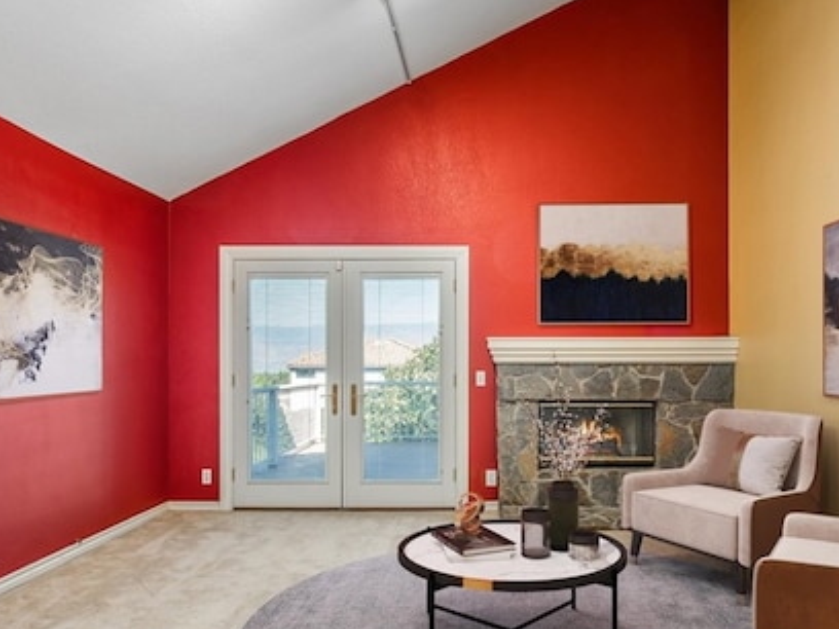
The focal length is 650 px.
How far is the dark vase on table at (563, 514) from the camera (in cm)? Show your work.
Endpoints: (563, 478), (563, 550)
True size ≈ 30.6 cm
Size in pixels = 550 − 478 = 72 px
Depth = focal length × true size ÷ size in pixels = 650 × 30.6 ÷ 72 = 276.2 cm
